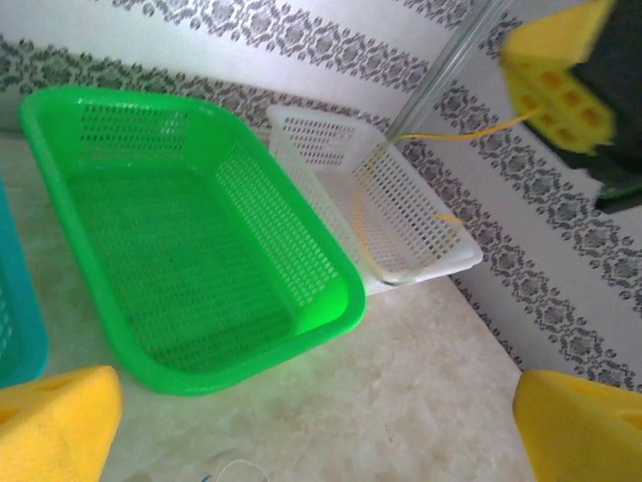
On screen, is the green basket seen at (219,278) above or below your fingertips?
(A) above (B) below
(A)
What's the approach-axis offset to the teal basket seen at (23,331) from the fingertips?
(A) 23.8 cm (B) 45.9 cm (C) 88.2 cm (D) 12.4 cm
(D)
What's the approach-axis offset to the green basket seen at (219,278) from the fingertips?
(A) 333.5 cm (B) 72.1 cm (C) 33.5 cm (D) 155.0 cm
(C)
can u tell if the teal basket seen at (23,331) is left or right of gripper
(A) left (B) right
(A)
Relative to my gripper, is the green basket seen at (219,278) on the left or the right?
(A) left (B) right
(A)
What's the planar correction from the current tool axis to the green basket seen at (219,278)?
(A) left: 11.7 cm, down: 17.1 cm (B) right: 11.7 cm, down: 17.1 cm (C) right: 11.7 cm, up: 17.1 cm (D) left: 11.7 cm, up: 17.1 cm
(A)
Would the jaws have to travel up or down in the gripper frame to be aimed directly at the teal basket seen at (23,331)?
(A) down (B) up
(A)
